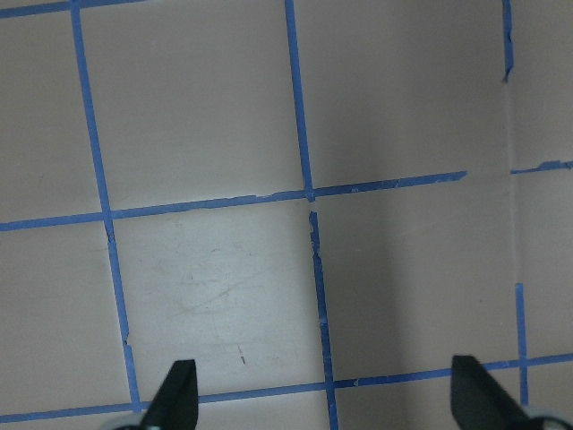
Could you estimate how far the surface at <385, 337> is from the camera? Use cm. Approx. 51.1 cm.
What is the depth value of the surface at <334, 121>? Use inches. Approx. 18.9 in.
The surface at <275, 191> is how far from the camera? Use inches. Approx. 19.2 in.
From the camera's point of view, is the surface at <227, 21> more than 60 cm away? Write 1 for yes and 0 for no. 0
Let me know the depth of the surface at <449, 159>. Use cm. Approx. 48.6 cm.
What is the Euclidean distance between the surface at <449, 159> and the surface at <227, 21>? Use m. Approx. 0.300 m.
